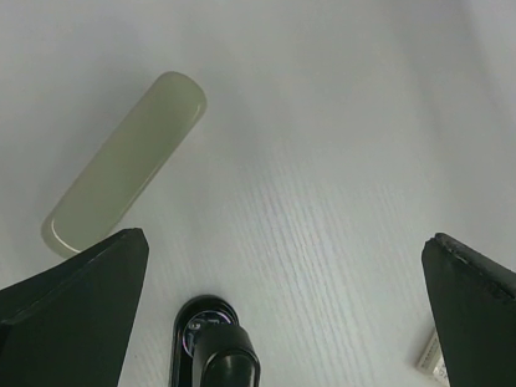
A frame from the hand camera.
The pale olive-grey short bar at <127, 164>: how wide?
2.7 cm

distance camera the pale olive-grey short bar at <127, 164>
22.9 cm

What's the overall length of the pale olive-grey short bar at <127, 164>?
10.4 cm

